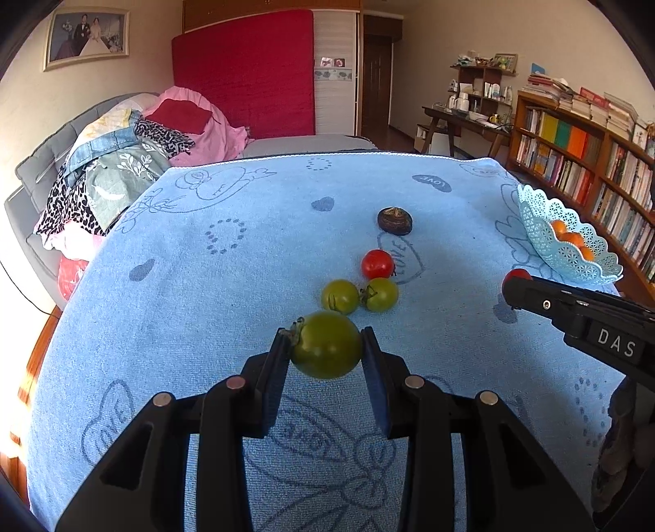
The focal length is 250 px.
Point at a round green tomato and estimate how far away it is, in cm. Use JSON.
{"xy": [328, 348], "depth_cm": 10.0}
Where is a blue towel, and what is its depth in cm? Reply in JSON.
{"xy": [224, 252], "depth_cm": 25.1}
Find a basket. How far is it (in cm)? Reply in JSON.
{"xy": [537, 211], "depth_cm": 21.0}
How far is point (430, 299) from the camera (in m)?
0.213
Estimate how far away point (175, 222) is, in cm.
28.9
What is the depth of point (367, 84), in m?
4.193
